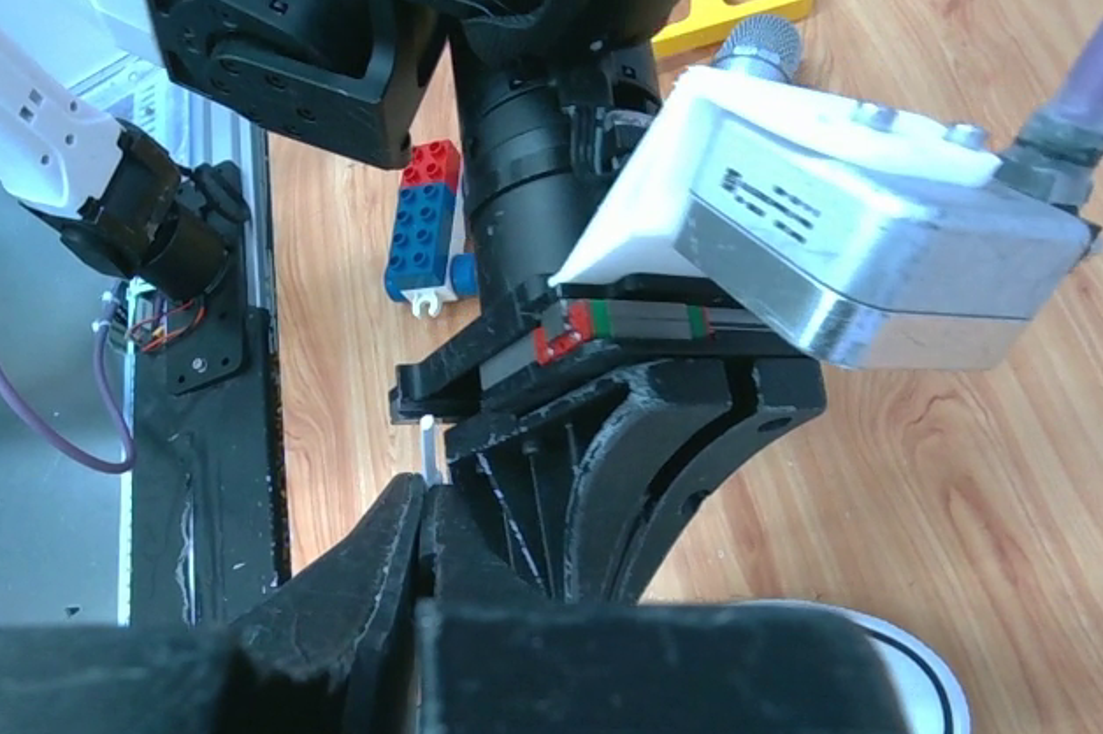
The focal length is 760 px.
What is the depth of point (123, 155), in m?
0.468
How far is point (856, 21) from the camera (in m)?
0.442
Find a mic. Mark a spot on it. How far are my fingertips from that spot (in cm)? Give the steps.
Where the fingertips would meet: pixel (426, 494), depth ~ 14.9 cm
Mic: pixel (761, 51), depth ~ 40.7 cm
Forward = object depth - fingertip depth = 40.7 - 14.9 = 25.8 cm
Right of the fingertips ~ 17.2 cm
Down from the fingertips ~ -20.9 cm
Straight-line distance = sqrt(forward**2 + right**2 + down**2) = sqrt(25.8**2 + 17.2**2 + (-20.9)**2) = 37.4 cm
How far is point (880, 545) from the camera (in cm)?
34.6
